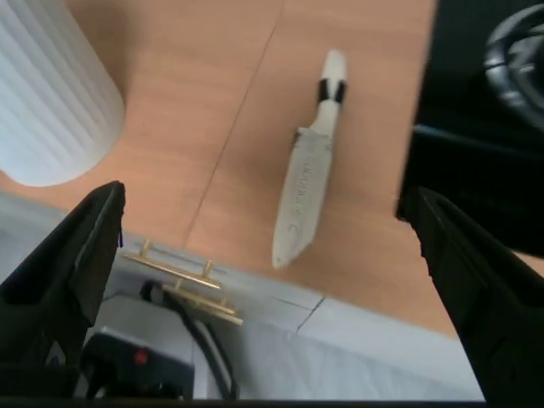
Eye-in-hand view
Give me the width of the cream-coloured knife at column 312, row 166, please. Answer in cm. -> 4.3 centimeters
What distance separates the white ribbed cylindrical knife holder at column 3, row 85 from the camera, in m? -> 0.291 meters
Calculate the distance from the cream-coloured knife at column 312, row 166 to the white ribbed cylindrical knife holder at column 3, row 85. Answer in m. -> 0.284 meters
